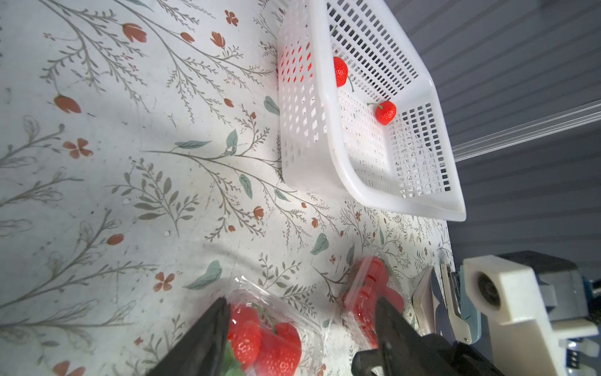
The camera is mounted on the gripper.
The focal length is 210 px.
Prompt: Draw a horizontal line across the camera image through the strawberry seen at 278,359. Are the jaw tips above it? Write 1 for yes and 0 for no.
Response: 1

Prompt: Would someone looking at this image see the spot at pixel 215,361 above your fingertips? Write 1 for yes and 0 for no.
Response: 0

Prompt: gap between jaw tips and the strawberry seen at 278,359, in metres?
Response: approximately 0.074 m

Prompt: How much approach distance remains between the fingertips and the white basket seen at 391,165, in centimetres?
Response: approximately 33.4 cm

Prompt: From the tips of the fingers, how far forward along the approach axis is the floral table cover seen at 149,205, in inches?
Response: approximately 2.4 in

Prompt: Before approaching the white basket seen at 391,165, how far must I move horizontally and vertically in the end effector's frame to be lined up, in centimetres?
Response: right: 18.4 cm, down: 6.5 cm

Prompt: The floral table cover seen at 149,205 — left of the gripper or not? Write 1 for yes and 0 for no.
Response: 1

